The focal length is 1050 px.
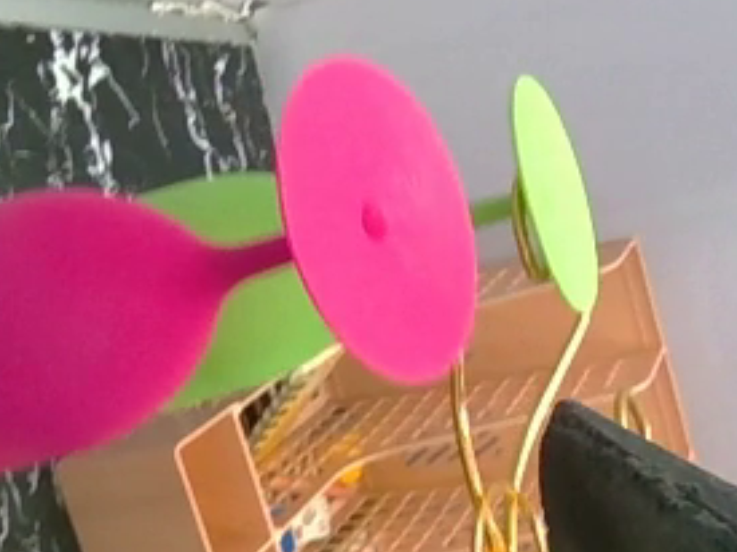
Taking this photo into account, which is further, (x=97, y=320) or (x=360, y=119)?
(x=97, y=320)

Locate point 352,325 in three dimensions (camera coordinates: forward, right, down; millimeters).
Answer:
(220, -4, 10)

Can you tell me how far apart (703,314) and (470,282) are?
23.53 inches

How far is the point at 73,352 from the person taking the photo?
0.866 ft

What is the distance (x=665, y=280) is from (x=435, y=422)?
204 millimetres

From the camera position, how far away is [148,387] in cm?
27.8

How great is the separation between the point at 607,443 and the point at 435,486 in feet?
2.401

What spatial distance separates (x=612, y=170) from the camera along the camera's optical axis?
0.835 metres

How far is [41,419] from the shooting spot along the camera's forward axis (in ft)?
0.906

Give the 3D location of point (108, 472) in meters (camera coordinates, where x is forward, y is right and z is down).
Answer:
(0.562, -0.142, 0.108)

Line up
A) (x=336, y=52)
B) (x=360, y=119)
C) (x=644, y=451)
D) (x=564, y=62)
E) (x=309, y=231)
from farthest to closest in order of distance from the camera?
(x=336, y=52) → (x=564, y=62) → (x=360, y=119) → (x=309, y=231) → (x=644, y=451)

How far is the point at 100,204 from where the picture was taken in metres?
0.276

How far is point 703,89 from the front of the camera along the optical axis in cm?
80.2

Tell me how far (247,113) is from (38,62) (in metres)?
0.246

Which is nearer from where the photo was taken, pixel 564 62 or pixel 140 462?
pixel 140 462

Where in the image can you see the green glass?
(261, 338)

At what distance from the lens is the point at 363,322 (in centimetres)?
22.3

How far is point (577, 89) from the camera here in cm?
84.1

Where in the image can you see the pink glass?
(44, 328)
